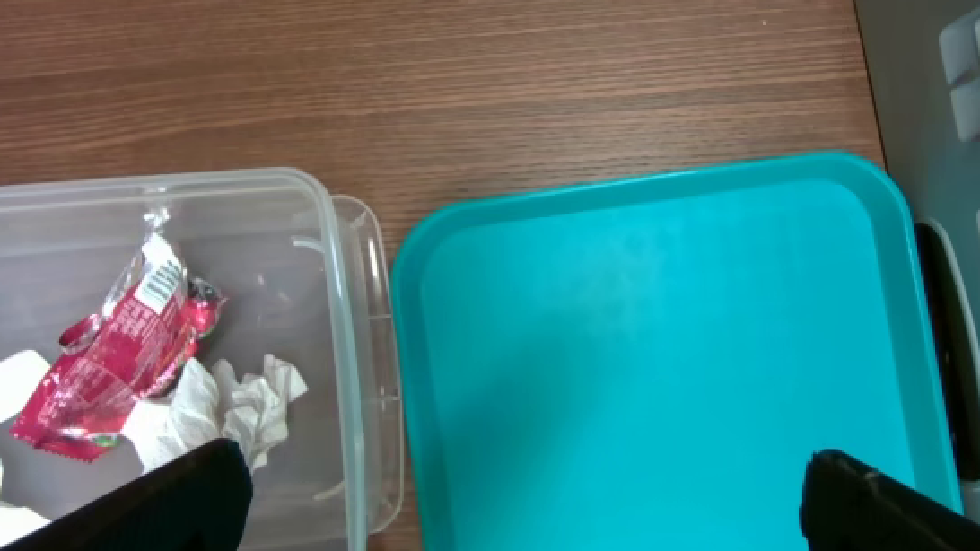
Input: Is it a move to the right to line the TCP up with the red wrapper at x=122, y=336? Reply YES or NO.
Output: NO
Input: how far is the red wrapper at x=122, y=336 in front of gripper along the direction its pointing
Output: 181 mm forward.
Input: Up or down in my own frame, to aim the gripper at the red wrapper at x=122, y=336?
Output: Down.
